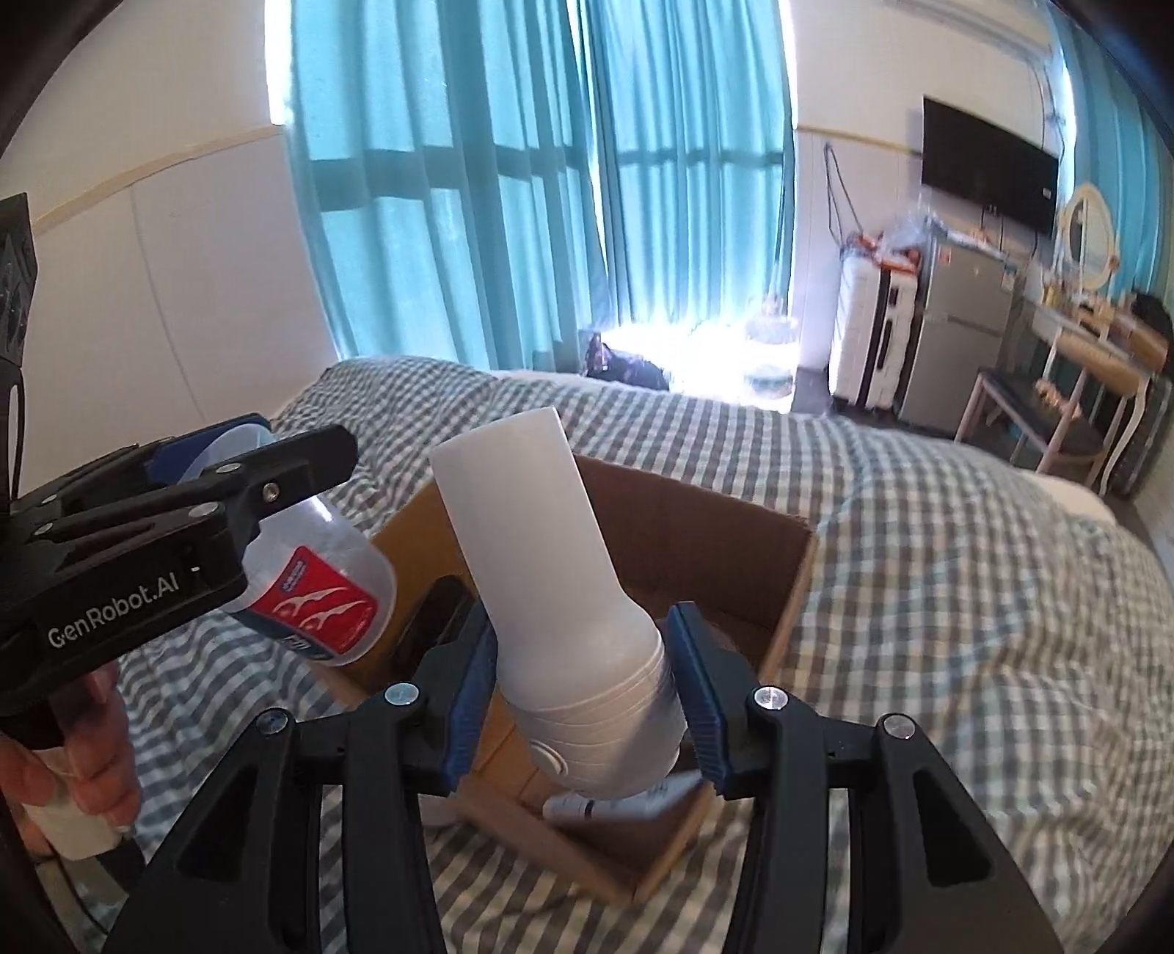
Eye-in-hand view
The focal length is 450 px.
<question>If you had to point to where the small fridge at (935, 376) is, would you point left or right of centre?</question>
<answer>Right.</answer>
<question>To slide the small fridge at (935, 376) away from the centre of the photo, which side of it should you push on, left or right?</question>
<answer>Left.</answer>
